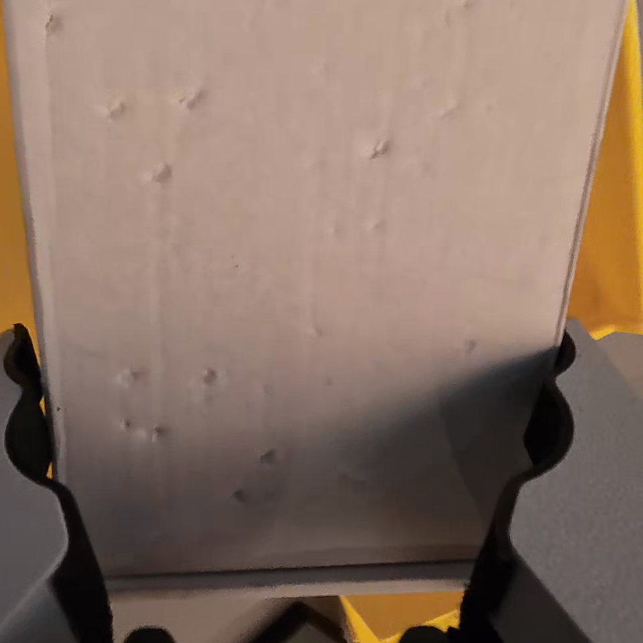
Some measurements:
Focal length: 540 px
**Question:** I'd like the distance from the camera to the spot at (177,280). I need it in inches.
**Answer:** approx. 4 inches

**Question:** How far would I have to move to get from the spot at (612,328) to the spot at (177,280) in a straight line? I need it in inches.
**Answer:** approx. 8 inches

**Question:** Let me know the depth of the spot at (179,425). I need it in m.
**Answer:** approx. 0.10 meters

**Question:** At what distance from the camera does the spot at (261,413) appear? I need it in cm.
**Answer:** approx. 11 centimeters

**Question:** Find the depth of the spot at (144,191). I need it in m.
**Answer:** approx. 0.09 meters

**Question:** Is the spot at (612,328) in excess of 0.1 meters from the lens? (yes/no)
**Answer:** yes

